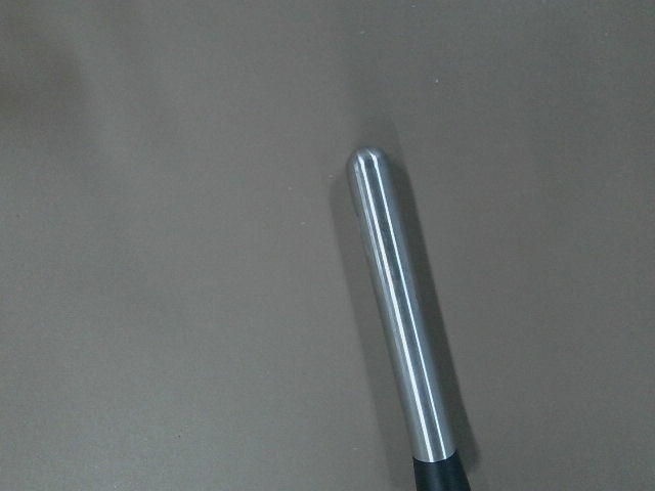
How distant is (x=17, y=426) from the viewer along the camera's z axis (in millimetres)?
269

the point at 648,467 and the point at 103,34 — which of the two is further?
the point at 648,467

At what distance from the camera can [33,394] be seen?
0.880 ft

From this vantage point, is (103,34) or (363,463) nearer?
(103,34)

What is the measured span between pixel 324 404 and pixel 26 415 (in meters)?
0.170

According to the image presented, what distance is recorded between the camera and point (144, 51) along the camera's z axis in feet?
0.845

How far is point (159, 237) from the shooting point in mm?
265

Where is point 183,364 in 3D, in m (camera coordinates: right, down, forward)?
(-0.082, 0.066, 0.271)

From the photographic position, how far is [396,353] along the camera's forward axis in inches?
10.28

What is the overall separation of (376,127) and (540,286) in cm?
13.4

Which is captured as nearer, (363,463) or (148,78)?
(148,78)

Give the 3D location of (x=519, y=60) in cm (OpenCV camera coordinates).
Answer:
(10.8, -10.6, 26.9)

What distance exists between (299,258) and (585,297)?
0.170 m

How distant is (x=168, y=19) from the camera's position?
0.843ft

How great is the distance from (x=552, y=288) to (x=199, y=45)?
0.243 meters

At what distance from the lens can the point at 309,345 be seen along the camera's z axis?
0.900 ft

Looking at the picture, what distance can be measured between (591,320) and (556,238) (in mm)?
54

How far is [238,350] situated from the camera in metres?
0.272

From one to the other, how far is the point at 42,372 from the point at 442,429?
0.741 feet

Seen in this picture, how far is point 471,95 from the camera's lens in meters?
0.269

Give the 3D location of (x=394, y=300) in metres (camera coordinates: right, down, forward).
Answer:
(0.036, 0.028, 0.257)
